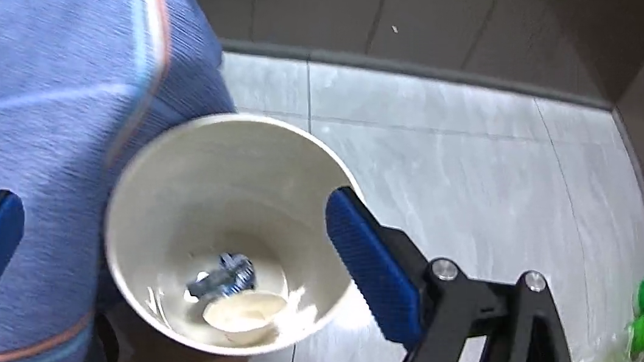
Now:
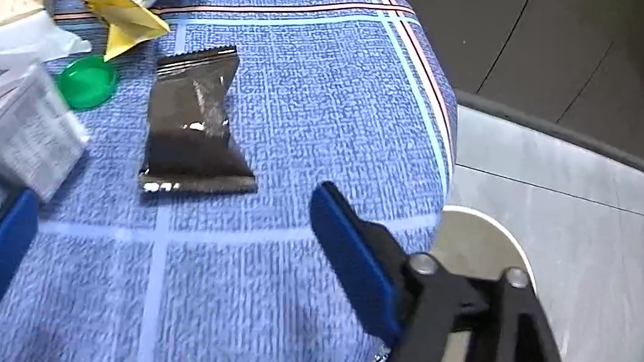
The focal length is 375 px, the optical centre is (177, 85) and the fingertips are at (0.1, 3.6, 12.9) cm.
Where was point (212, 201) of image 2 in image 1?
out of view
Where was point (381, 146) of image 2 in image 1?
[89, 44]
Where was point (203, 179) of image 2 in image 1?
out of view
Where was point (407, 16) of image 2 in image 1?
out of view
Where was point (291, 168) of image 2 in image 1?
[18, 66]
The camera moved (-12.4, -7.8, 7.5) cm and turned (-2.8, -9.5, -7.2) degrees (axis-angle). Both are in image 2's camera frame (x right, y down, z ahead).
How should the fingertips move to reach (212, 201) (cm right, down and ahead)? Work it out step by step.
Match in image 1: out of view, so can't triangulate
Depth ~ 17.2 cm
Right of the camera ~ 1.6 cm
Down from the camera ~ 5.5 cm
Offset = (right, down, depth) - fingertips = (1.6, 5.5, 17.2) - (0.1, 3.6, 12.9) = (1.5, 1.9, 4.3) cm
Between the fingers? no
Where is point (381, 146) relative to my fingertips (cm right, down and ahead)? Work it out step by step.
Match in image 1: (89, 44)
Lens distortion: too large to triangulate
Depth ~ 17.8 cm
Right of the camera ~ 11.0 cm
Down from the camera ~ 3.3 cm
Offset = (right, down, depth) - fingertips = (11.0, 3.3, 17.8) - (0.1, 3.6, 12.9) = (10.9, -0.3, 4.9) cm
Between the fingers? no
